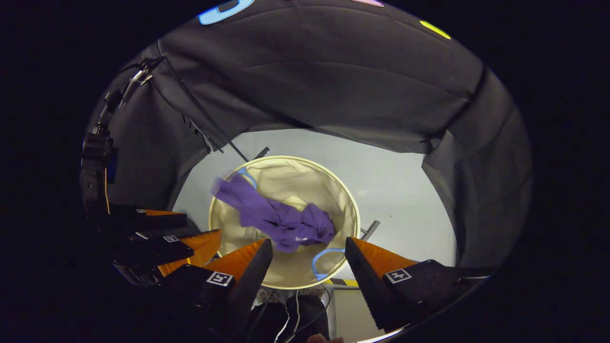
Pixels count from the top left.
**How far away from the viewer does the spot at pixel (x=254, y=130) sit?**
102.3 centimeters

**What's the camera depth reading for the spot at pixel (x=359, y=114)?**
70.2 centimeters

**The spot at pixel (x=226, y=159) is how far from the camera?**
103.9 centimeters

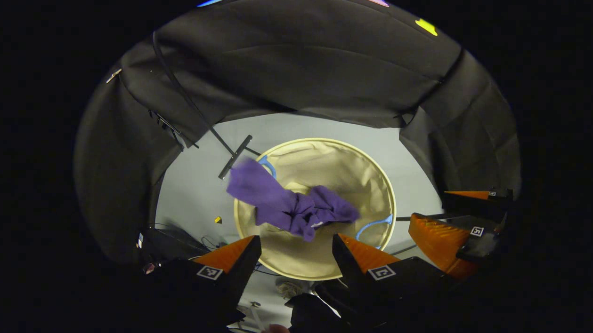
**How far away from the viewer does the pale grey floor at (x=193, y=194) sit?**
72.7 centimeters

**What's the camera depth reading for the spot at pixel (x=240, y=227)?**
27.9 centimeters

**The spot at pixel (x=364, y=187) is how far from the camera?**
37.8 centimeters

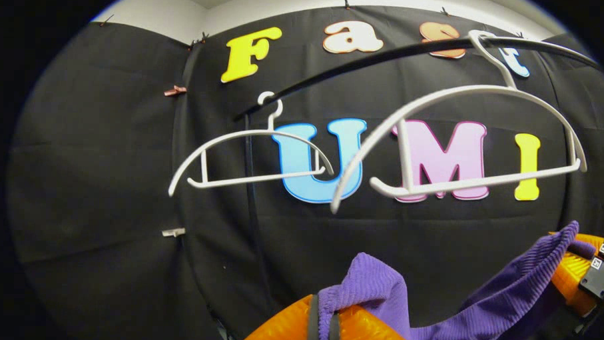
**How far away from the viewer does the spot at pixel (x=338, y=339) sit?**
6.7 centimeters

**What's the camera depth reading for the spot at pixel (x=180, y=155)?**
87.7 centimeters

**The spot at pixel (x=341, y=127) is how far from the camera?**
69.7 centimeters

